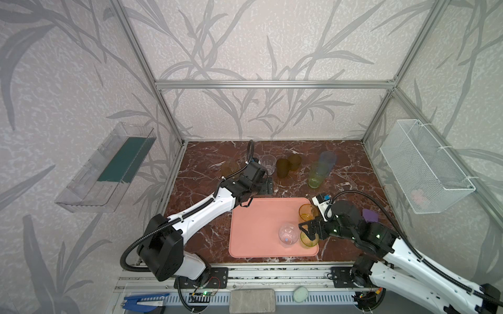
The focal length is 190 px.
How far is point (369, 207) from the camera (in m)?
0.956
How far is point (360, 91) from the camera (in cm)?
102.8
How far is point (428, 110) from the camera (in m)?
0.801
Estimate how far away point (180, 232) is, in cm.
43.3
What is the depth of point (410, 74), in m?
0.897
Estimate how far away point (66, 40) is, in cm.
55.9
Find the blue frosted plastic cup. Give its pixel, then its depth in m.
(327, 160), 1.007 m
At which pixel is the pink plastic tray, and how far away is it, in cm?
(253, 232), 85.6 cm
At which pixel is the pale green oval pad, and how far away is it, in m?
(300, 294), 0.698 m
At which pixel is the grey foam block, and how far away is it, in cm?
(242, 301), 67.9 cm
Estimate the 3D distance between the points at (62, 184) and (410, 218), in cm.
132.1
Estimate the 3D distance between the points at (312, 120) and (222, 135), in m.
0.582
